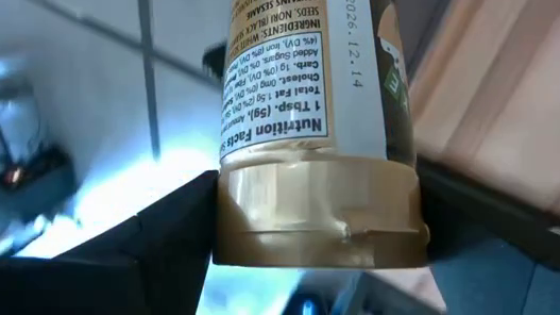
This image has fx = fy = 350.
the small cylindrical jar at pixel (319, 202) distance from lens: 0.079 m
